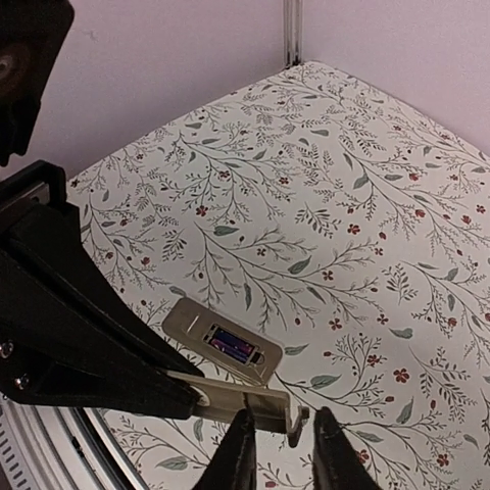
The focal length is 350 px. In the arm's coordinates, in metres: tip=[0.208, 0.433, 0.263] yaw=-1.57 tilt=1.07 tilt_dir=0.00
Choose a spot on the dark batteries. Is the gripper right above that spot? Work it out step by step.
Dark batteries: at (233, 344)
Where the gripper would land: (283, 420)
Offset right in the picture ≈ -0.052 m
Offset up in the picture ≈ 0.107 m
Picture right, in the arm's axes = (cos(yaw), sin(yaw)) = (cos(-1.57), sin(-1.57)) = (0.001, -1.000)
Picture up, in the arm's axes = (-sin(yaw), cos(yaw)) = (1.000, 0.001)
Move = offset right × picture right + offset up × picture up = -0.052 × (0.001, -1.000) + 0.107 × (1.000, 0.001) = (0.107, 0.052) m
New position = tip + move = (0.208, 0.433) + (0.107, 0.052) = (0.315, 0.485) m
Length of the move = √(0.107² + 0.052²) = 0.119 m
Lined up (within 0.02 m)? 0.119 ≥ 0.02, so no
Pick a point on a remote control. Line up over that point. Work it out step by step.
Remote control: at (196, 324)
Where the gripper would land: (283, 420)
Offset right in the picture ≈ -0.091 m
Offset up in the picture ≈ 0.128 m
Picture right, in the arm's axes = (cos(yaw), sin(yaw)) = (cos(-1.57), sin(-1.57)) = (0.001, -1.000)
Picture up, in the arm's axes = (-sin(yaw), cos(yaw)) = (1.000, 0.001)
Move = offset right × picture right + offset up × picture up = -0.091 × (0.001, -1.000) + 0.128 × (1.000, 0.001) = (0.128, 0.091) m
New position = tip + move = (0.208, 0.433) + (0.128, 0.091) = (0.336, 0.524) m
Length of the move = √(0.128² + 0.091²) = 0.157 m
Lined up already (within 0.02 m)? 0.157 ≥ 0.02, so no
